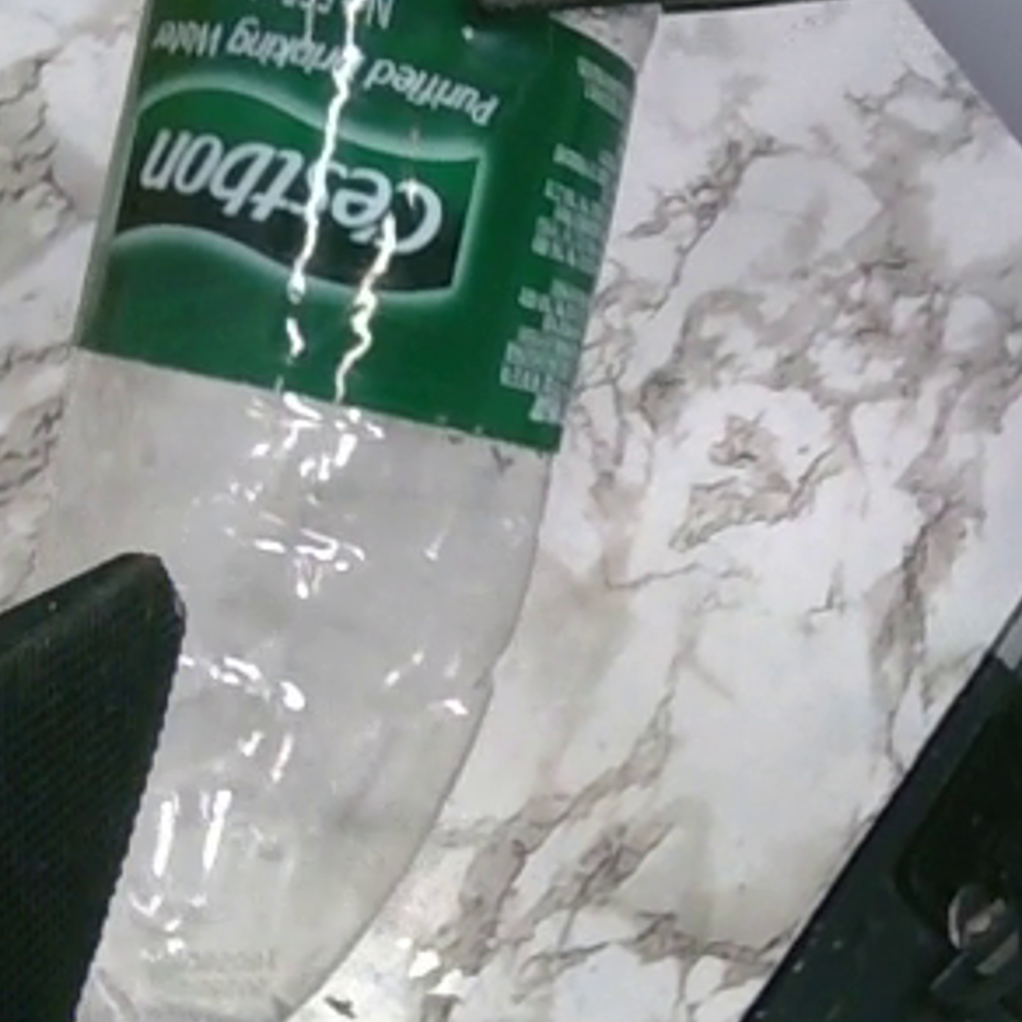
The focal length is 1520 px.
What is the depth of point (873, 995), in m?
0.483
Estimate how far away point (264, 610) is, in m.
0.184
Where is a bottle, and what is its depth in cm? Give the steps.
Position in the image: (372, 131)
Opposite edges: (80, 329), (559, 433)
Apparent size = sqrt((559 - 80)**2 + (433 - 329)**2) = 490 px
True size ~ 6.2 cm
Distance from the camera = focal length * true size / apparent size = 1520 * 6.2 / 490 = 19.2 cm
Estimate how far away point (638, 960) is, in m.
0.442
